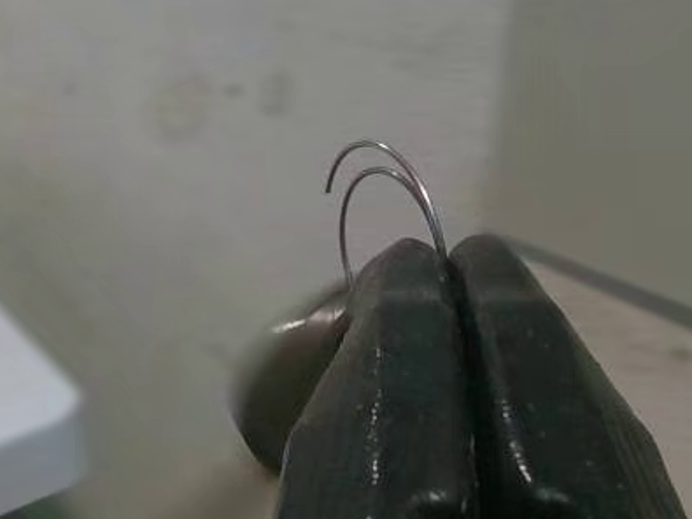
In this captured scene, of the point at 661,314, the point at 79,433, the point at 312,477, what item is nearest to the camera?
the point at 312,477

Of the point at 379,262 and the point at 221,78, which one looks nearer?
the point at 379,262

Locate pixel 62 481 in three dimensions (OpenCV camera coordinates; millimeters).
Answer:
(-144, 113, 372)

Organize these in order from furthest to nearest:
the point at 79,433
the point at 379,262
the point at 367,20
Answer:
1. the point at 79,433
2. the point at 367,20
3. the point at 379,262

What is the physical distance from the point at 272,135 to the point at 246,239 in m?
0.069

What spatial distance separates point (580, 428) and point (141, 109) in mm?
463

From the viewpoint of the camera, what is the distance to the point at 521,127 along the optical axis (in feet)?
0.845

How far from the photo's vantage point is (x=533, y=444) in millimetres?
60

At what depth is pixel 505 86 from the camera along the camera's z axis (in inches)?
10.22

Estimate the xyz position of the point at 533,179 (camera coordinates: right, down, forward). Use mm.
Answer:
(69, -29, 258)

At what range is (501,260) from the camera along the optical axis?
87 millimetres

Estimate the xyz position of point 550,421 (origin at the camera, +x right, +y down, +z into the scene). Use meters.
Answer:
(0.018, 0.014, 0.062)

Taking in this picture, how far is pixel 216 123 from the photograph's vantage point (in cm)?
41.7

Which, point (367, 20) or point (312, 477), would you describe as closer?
point (312, 477)

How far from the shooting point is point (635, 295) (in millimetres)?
240

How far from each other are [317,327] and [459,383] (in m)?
0.039

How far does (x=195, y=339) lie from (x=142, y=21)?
8.29 inches

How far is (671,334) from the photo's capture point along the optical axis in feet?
0.767

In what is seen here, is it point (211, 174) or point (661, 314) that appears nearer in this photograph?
point (661, 314)

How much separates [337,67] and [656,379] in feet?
0.633

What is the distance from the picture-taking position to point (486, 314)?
73mm

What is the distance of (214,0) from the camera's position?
0.393 meters

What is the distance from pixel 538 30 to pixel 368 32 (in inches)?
3.52
